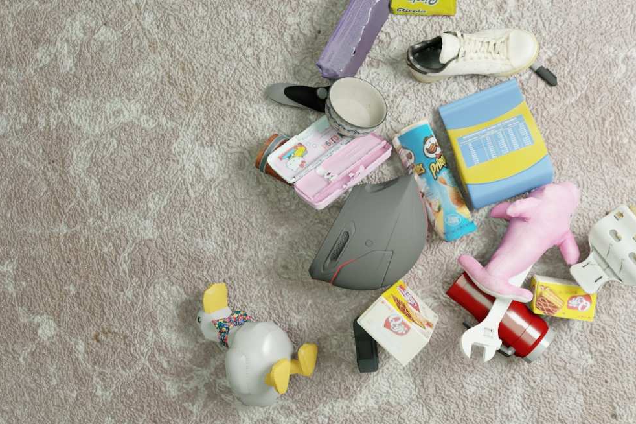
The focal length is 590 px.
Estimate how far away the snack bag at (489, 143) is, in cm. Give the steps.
Edge pixels: (478, 91), (517, 195)
True size across the line of sight ≈ 20.4 cm
Apparent size = √((517 - 478)² + (195 - 91)²) = 111 px
Distance from the camera = focal length · true size / apparent size = 590 · 20.4 / 111 = 108.4 cm
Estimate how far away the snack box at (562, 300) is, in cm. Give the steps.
Edge pixels: (531, 289), (596, 298)
True size across the line of sight ≈ 12.1 cm
Apparent size = √((596 - 531)² + (298 - 289)²) = 66 px
Distance from the camera = focal length · true size / apparent size = 590 · 12.1 / 66 = 108.2 cm
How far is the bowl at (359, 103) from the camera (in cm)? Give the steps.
Edge pixels: (325, 107), (387, 107)
True size across the line of sight ≈ 11.6 cm
Apparent size = 387 - 325 = 62 px
Distance from the camera = focal length · true size / apparent size = 590 · 11.6 / 62 = 110.4 cm
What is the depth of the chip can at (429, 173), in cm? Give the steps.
Edge pixels: (407, 126), (460, 237)
True size across the line of sight ≈ 23.2 cm
Apparent size = √((460 - 407)² + (237 - 126)²) = 123 px
Distance from the camera = focal length · true size / apparent size = 590 · 23.2 / 123 = 111.3 cm
